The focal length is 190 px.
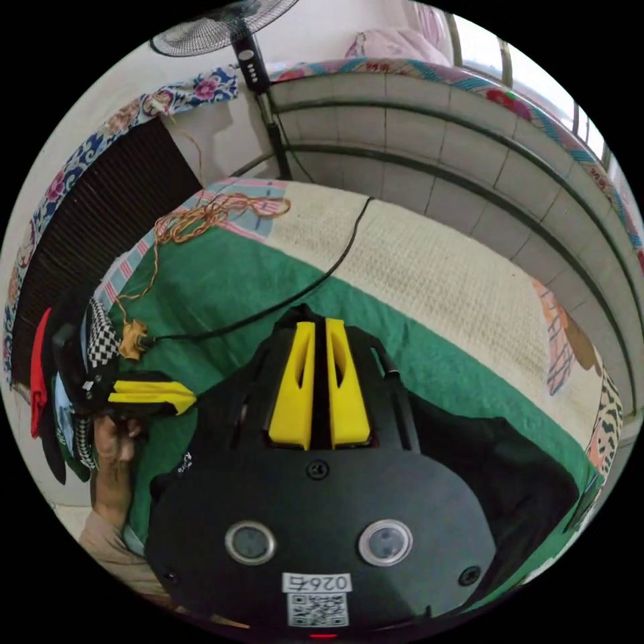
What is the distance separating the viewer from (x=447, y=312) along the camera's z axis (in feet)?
0.759

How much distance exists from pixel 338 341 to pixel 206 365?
0.252 metres

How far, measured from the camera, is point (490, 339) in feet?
0.686

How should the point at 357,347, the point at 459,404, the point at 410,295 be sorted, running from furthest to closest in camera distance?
the point at 410,295 → the point at 459,404 → the point at 357,347

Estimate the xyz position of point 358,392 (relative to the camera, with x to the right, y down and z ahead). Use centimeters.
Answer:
(1.4, 2.7, 7.3)

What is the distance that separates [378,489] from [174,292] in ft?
1.449

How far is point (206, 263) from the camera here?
0.320 m

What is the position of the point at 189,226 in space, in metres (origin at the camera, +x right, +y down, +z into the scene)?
(-0.356, -0.268, 0.386)

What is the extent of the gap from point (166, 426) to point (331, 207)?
20.46 inches

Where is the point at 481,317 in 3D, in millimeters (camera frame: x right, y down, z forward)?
(237, -14, 223)

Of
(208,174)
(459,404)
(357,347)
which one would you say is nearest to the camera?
(357,347)

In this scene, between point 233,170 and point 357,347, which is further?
point 233,170

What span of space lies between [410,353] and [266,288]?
219 mm

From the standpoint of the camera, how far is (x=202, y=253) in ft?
1.098

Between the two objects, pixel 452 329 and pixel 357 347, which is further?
pixel 452 329

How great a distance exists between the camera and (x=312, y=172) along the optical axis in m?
0.840

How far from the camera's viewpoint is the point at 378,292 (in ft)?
0.833

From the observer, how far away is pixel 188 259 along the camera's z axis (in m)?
0.339

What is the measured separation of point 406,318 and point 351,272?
104mm

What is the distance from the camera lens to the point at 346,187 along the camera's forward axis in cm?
83.1

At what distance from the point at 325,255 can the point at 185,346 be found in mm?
284

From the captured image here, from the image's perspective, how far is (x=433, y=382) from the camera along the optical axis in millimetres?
193

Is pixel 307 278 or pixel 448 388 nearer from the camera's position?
pixel 448 388
